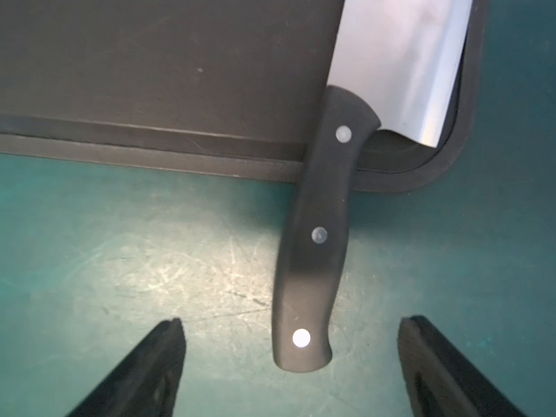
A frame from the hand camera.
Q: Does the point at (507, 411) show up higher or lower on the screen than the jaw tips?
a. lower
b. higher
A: a.
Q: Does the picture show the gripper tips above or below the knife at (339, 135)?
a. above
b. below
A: b.
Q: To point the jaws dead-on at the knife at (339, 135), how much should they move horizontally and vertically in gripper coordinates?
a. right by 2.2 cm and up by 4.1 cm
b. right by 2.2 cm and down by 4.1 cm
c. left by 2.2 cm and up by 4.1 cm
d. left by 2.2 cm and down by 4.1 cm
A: a.
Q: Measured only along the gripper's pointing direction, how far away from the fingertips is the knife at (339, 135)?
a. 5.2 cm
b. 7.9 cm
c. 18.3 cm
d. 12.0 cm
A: b.
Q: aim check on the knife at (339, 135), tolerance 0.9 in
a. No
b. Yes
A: a.
